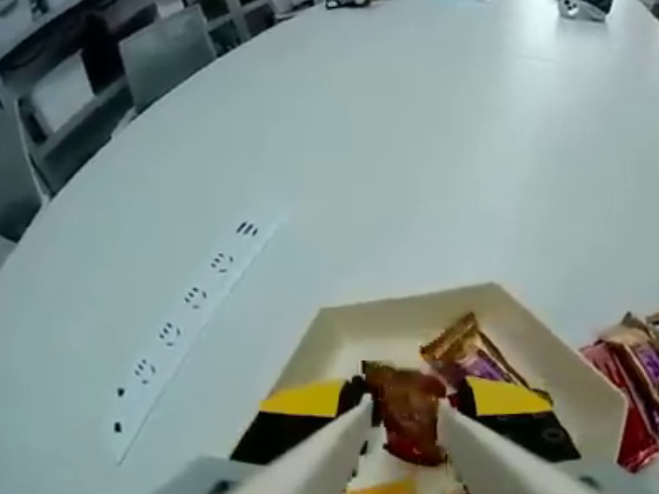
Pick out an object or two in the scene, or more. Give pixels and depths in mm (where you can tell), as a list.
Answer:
- cream tray [566, 364]: 159 mm
- brown snack packet [407, 411]
- purple-and-brown wrapper [461, 349]: 193 mm

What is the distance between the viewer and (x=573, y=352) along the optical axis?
155 millimetres

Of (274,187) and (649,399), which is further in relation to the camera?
(274,187)

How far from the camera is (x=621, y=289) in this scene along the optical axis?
0.632 ft

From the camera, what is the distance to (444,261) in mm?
258

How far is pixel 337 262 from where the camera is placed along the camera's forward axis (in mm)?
285

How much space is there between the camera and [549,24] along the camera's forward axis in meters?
0.56

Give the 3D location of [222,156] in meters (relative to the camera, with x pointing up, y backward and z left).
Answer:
(0.118, -0.450, 0.147)

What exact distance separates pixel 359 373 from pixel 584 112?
1.318ft

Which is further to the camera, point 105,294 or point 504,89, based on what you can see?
point 504,89

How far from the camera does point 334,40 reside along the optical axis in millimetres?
686

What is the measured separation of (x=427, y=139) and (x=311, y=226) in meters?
0.16

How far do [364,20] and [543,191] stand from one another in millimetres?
726

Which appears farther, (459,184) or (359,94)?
(359,94)

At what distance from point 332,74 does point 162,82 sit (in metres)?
1.23

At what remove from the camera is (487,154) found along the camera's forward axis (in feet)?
1.06

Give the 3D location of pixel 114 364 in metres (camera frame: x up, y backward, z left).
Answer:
(-0.111, -0.278, 0.211)

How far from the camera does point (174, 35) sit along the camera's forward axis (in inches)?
51.59
